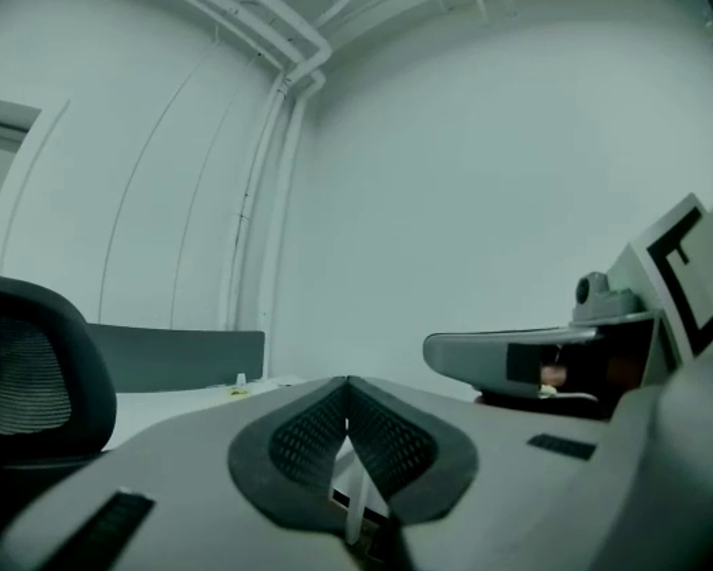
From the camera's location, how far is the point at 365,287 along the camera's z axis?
37.23 inches

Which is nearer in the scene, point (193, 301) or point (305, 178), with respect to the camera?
point (193, 301)

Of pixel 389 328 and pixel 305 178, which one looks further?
pixel 305 178

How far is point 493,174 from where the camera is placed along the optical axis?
2.221 ft

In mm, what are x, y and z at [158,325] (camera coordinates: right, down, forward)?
(-808, 173, 634)

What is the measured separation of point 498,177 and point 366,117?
3.045 feet

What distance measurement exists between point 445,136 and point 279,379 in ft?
4.72

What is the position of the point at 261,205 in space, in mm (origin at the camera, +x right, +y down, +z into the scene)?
(-522, -441, 1027)

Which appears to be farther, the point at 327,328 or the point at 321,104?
the point at 321,104

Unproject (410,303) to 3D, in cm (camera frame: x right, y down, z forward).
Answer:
(21.7, 7.5, 81.8)

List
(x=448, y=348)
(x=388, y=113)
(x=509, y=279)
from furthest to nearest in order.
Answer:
(x=388, y=113) → (x=509, y=279) → (x=448, y=348)

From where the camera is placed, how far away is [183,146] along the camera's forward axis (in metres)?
0.66

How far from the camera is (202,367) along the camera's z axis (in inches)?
26.51

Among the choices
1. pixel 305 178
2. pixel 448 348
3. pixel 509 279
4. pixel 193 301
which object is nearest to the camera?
pixel 448 348

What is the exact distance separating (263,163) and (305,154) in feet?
1.41

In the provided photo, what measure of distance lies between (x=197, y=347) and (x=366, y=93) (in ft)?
6.00

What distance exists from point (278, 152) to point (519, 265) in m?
1.38

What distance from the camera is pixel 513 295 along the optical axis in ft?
2.00

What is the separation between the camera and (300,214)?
1.25m

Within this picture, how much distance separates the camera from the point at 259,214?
1016 millimetres

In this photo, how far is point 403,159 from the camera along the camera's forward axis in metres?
0.92

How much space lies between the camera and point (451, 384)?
2.246ft

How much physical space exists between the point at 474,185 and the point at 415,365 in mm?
755
